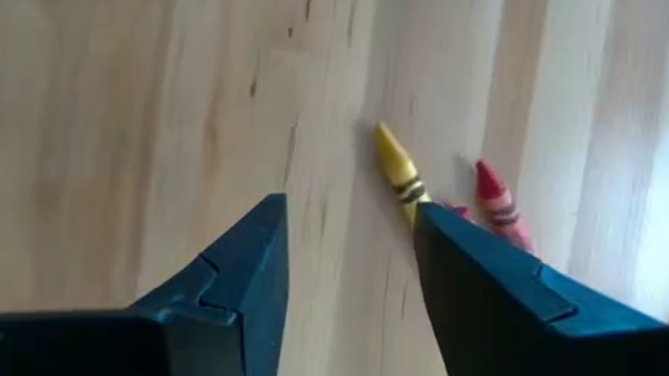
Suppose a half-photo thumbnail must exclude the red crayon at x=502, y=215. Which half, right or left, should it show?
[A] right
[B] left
B
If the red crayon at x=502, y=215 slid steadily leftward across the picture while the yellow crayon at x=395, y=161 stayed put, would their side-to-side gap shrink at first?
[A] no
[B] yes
B
